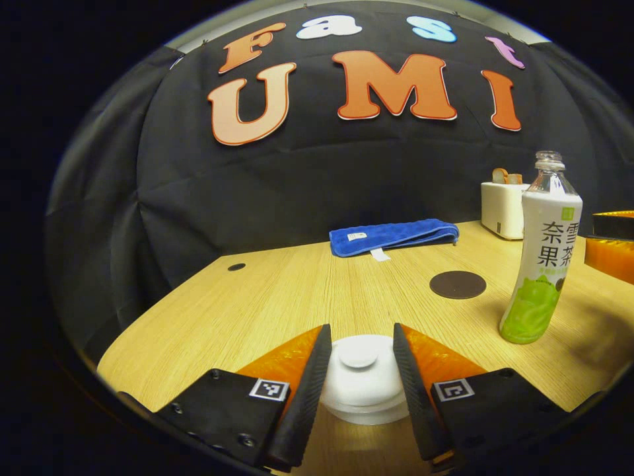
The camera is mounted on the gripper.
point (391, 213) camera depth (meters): 0.608
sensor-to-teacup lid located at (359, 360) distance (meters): 0.111
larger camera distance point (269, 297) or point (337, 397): point (269, 297)
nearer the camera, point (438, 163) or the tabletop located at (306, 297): tabletop located at (306, 297)
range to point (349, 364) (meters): 0.109
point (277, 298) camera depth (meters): 0.383
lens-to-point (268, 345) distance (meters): 0.247
